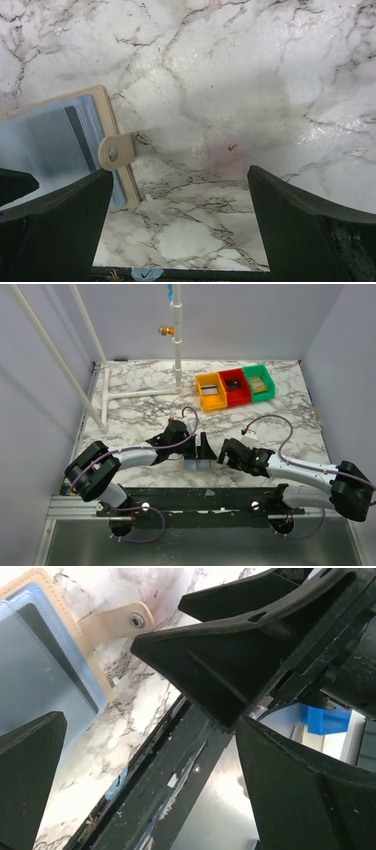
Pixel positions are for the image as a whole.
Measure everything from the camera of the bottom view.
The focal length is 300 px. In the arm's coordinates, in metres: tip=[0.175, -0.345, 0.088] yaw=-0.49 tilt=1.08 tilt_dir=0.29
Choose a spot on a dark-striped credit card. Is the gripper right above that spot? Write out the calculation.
Dark-striped credit card: pixel (41, 637)
Going straight down, the gripper lands at: (71, 704)
Gap right in the picture ≈ -0.018 m
Gap up in the picture ≈ 0.042 m
Picture right, in the arm's axes = (cos(yaw), sin(yaw)) = (cos(-0.49), sin(-0.49)) = (0.882, -0.471)
Picture up, in the arm's axes = (-sin(yaw), cos(yaw)) = (0.471, 0.882)
Move = gap right × picture right + gap up × picture up = -0.018 × (0.882, -0.471) + 0.042 × (0.471, 0.882) = (0.004, 0.046) m
Target = tip + move = (0.175, -0.345) + (0.004, 0.046) = (0.179, -0.299) m
Length of the move = √(0.004² + 0.046²) = 0.046 m
Lined up (within 0.02 m)? 0.046 ≥ 0.02, so no
